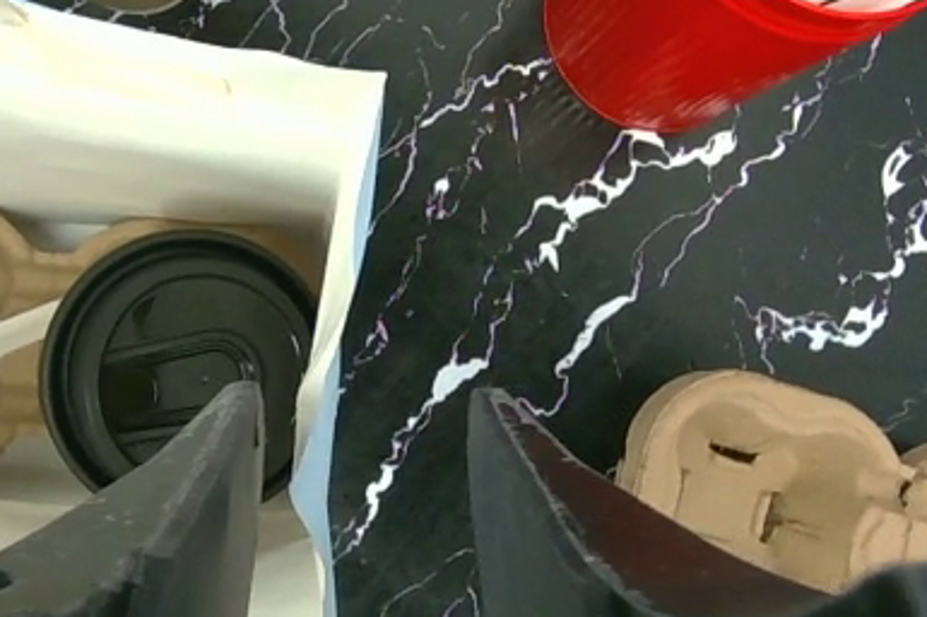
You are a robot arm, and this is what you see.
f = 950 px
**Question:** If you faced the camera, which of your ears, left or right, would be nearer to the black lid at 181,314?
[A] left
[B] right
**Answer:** [B]

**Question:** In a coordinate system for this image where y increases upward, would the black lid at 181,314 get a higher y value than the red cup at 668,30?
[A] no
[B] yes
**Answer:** [A]

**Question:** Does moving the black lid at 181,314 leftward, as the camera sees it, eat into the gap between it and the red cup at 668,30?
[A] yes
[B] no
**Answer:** [B]

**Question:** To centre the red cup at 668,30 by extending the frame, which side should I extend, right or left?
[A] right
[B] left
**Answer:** [A]

